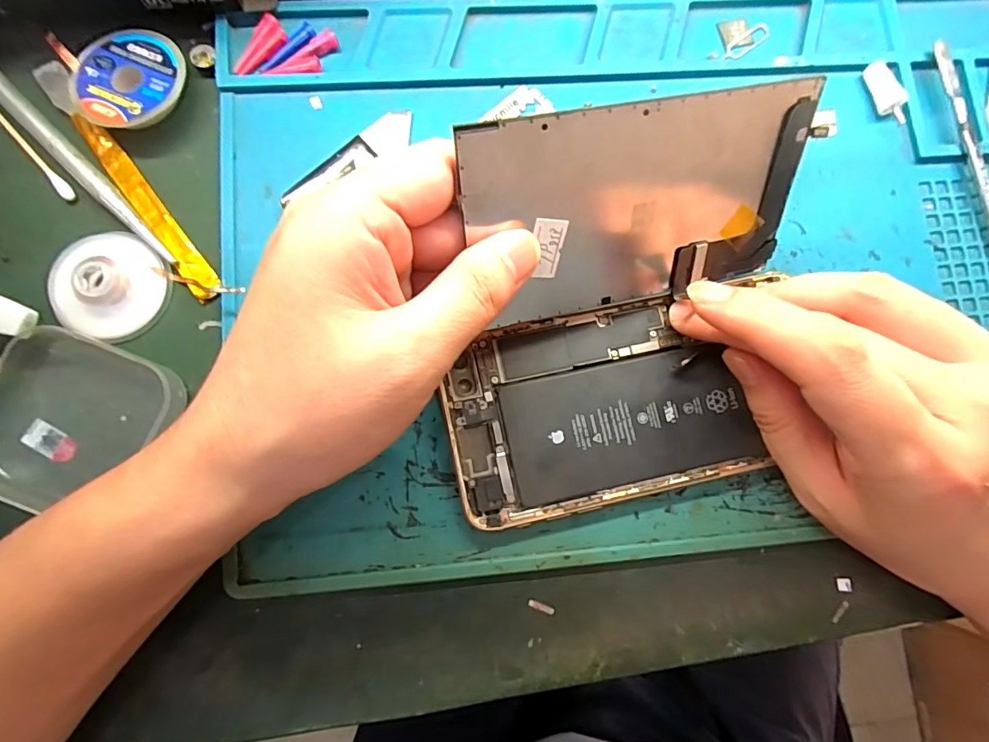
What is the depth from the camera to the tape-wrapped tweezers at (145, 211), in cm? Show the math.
Edge pixels: (80, 116), (212, 298)
Actual size across the line of sight ≈ 9.2 cm
Size in the image = sqrt((212 - 80)^2 + (298 - 116)^2) = 225 px
Focal length ≈ 490 px
Distance from the camera = focal length * actual size / size in the image = 490 * 9.2 / 225 = 20.0 cm
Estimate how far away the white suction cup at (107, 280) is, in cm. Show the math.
Edge pixels: (46, 287), (170, 287)
Actual size across the line of sight ≈ 4.8 cm
Size in the image = 170 - 46 = 124 px
Distance from the camera = focal length * actual size / size in the image = 490 * 4.8 / 124 = 19.0 cm
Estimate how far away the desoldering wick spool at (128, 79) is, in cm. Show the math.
Edge pixels: (70, 77), (187, 77)
Actual size across the line of sight ≈ 4.8 cm
Size in the image = 187 - 70 = 117 px
Distance from the camera = focal length * actual size / size in the image = 490 * 4.8 / 117 = 20.1 cm
